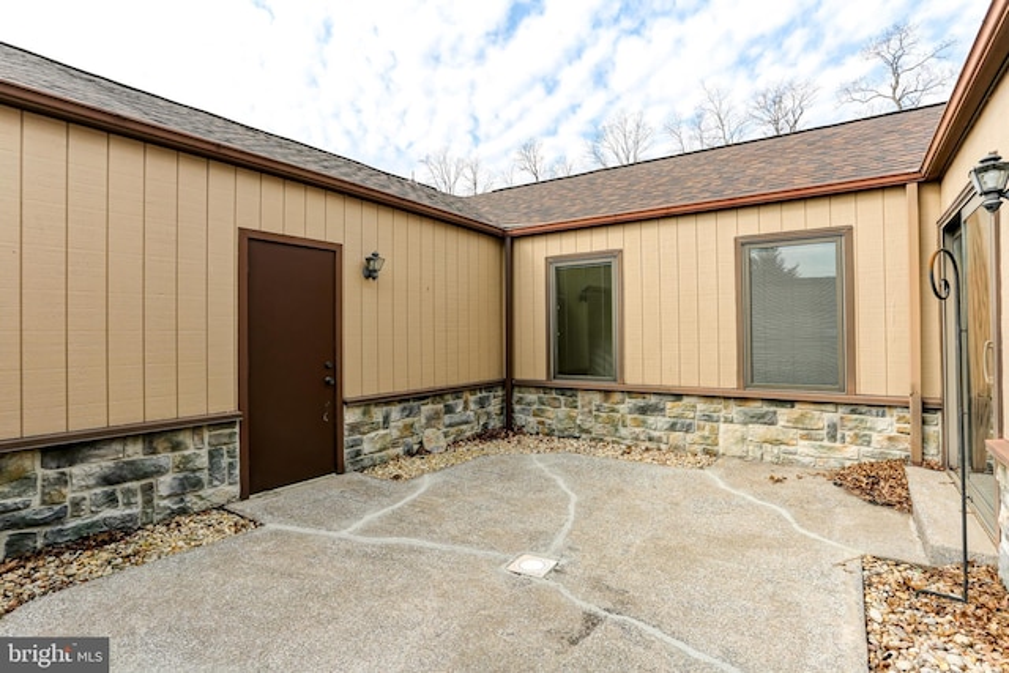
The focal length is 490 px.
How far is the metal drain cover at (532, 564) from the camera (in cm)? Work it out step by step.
Edges: (511, 561), (553, 570)
Real span: about 24.5 cm
Span in pixels = sqrt((553 - 511)^2 + (570 - 561)^2) = 43 px
Distance = focal length * real span / span in pixels = 490 * 24.5 / 43 = 279.2 cm
